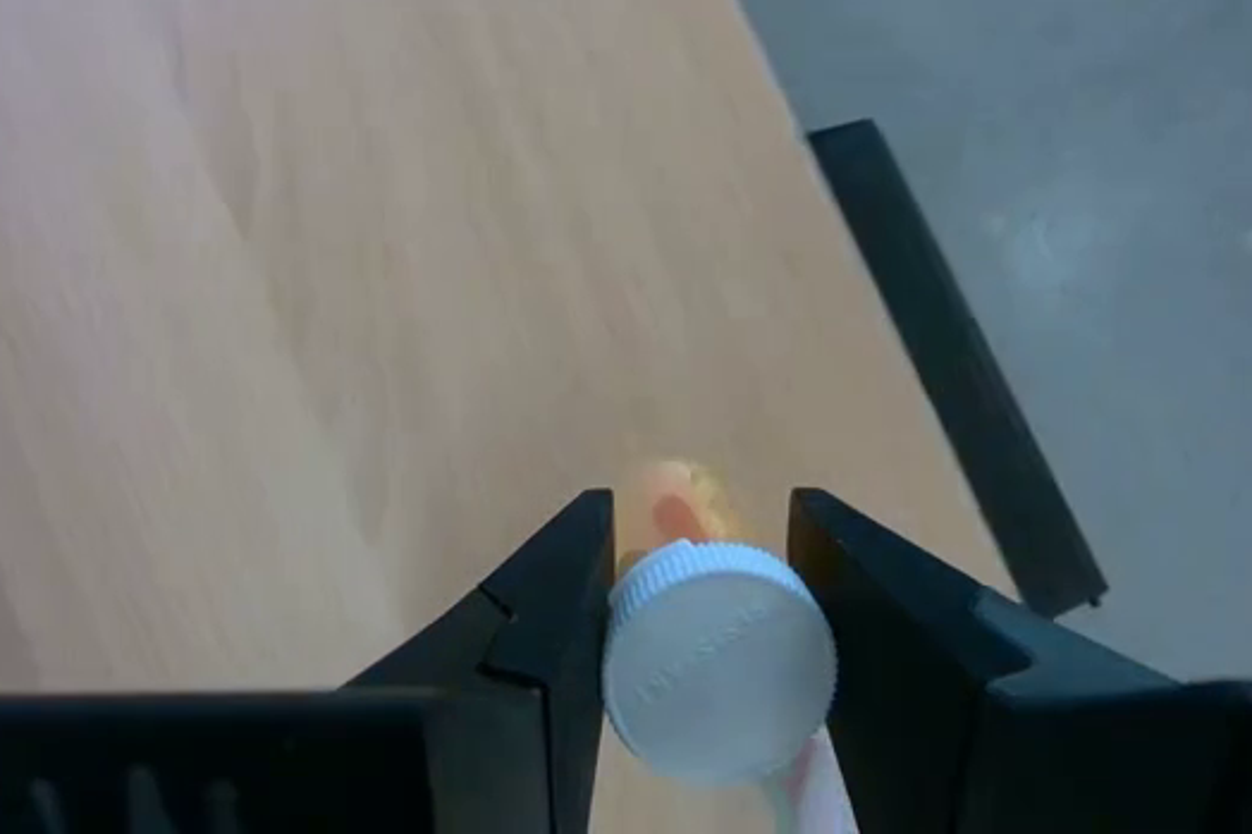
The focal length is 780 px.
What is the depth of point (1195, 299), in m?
1.104
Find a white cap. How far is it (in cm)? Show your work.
Pixel: (717, 651)
Edge pixels: (607, 652), (835, 675)
Span in the image = sqrt((835 - 607)^2 + (675 - 652)^2) = 229 px
True span: about 2.5 cm
Distance from the camera = focal length * true span / span in the image = 780 * 2.5 / 229 = 8.5 cm
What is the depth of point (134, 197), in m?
0.167
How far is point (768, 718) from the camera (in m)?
0.085
